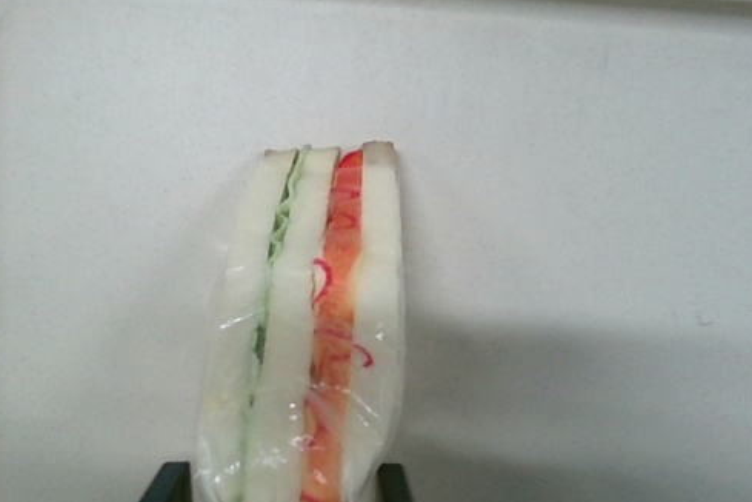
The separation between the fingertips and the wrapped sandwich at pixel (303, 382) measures 37 mm.
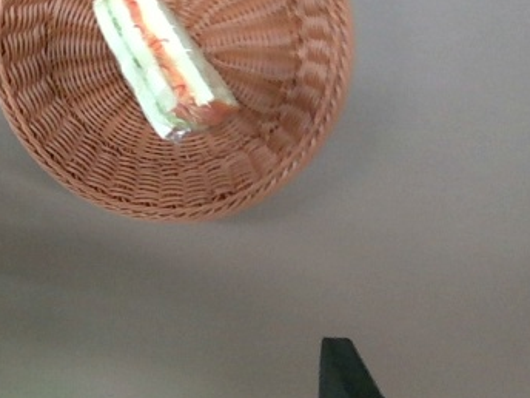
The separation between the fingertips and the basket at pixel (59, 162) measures 377 mm.
